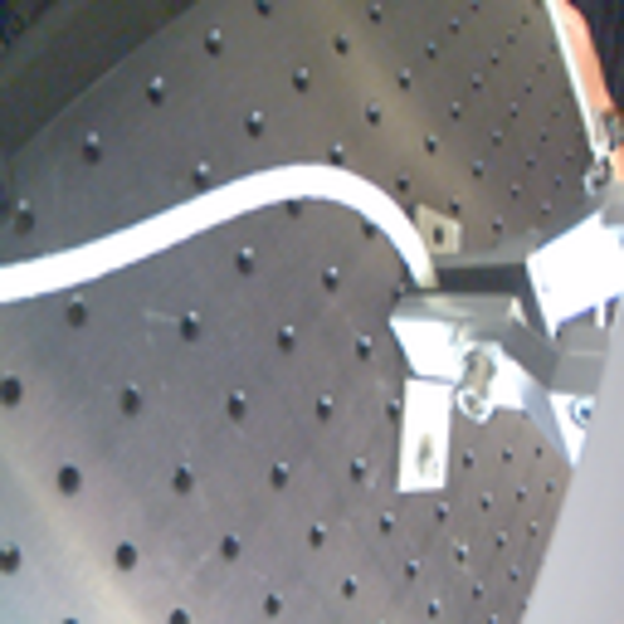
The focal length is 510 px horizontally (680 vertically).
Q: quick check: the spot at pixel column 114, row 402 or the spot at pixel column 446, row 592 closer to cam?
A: the spot at pixel column 114, row 402
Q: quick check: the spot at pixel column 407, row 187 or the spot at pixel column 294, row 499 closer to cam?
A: the spot at pixel column 294, row 499
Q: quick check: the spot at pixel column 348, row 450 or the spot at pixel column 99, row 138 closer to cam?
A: the spot at pixel column 99, row 138
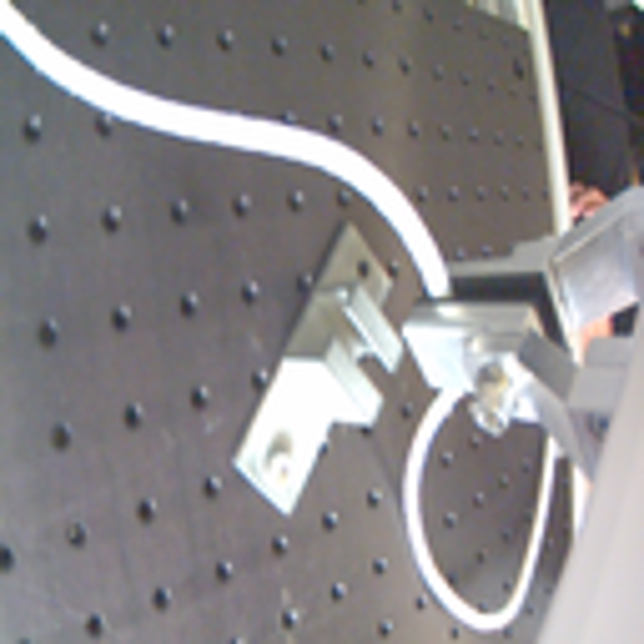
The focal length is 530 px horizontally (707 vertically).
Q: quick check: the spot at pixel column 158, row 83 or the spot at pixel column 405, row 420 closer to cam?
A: the spot at pixel column 158, row 83
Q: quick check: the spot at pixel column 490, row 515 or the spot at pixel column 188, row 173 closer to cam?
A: the spot at pixel column 188, row 173
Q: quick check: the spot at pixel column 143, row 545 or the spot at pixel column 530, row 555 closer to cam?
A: the spot at pixel column 143, row 545
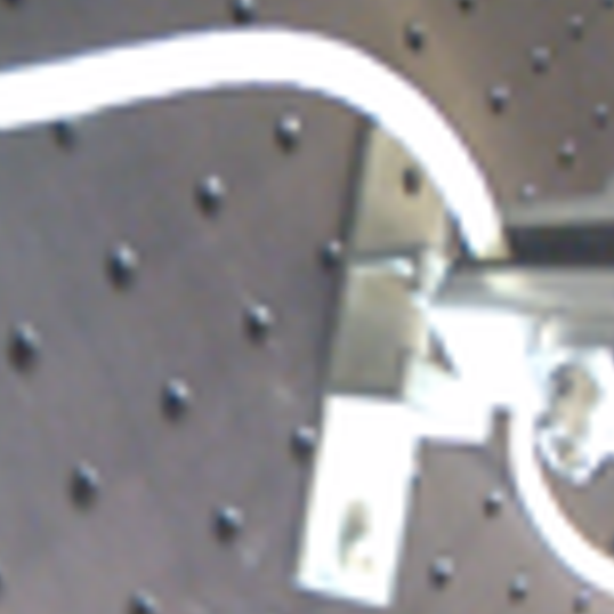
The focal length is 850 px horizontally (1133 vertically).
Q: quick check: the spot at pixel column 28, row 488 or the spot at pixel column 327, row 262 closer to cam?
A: the spot at pixel column 28, row 488
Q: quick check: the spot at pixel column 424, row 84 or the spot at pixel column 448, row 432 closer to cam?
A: the spot at pixel column 448, row 432
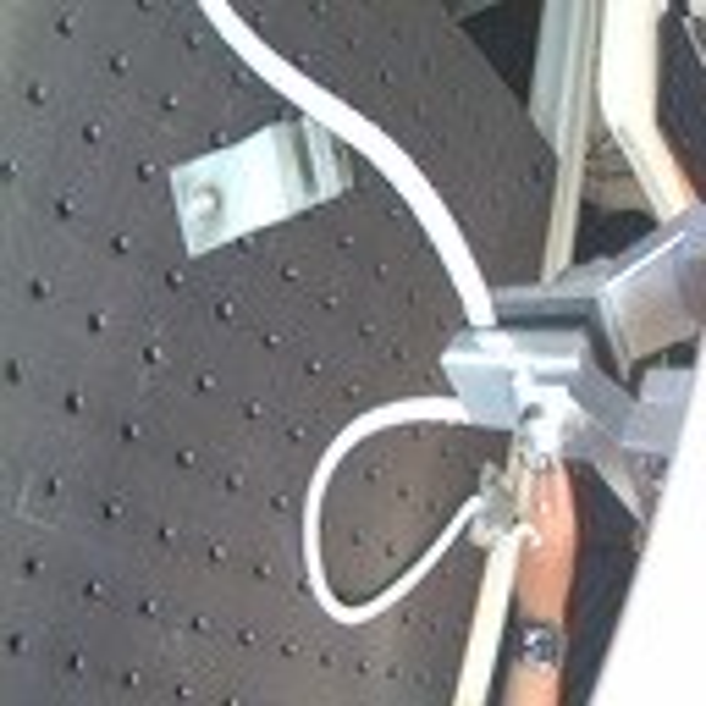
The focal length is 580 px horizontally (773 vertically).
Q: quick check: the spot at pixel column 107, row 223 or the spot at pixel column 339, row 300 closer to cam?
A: the spot at pixel column 107, row 223
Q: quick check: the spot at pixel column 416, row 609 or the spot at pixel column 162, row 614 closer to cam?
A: the spot at pixel column 162, row 614
